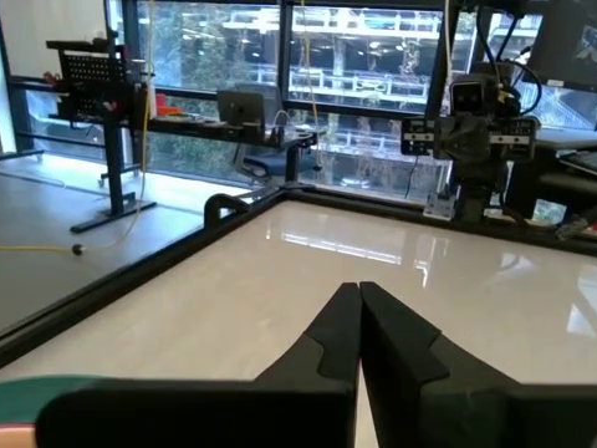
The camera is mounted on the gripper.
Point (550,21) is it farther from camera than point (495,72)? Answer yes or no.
yes
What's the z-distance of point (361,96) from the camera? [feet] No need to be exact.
10 ft
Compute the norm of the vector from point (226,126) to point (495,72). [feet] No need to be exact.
6 ft
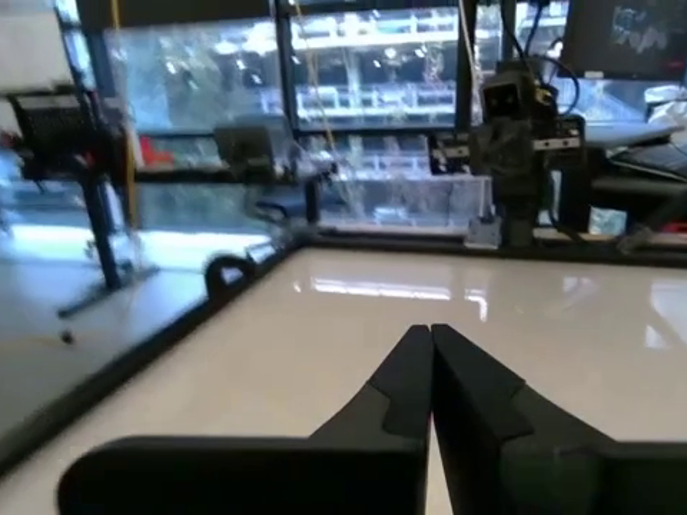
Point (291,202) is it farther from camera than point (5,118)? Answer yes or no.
no
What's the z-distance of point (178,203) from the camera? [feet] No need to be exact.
12 ft
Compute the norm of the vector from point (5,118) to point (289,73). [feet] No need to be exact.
7 ft
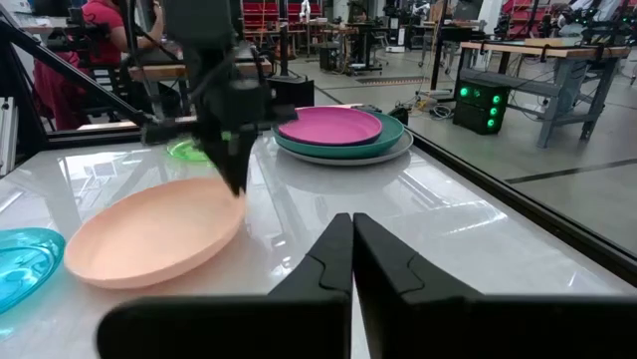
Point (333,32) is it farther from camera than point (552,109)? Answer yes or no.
yes
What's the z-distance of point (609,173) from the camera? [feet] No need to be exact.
8 ft
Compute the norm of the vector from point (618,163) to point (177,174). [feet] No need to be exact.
11 ft
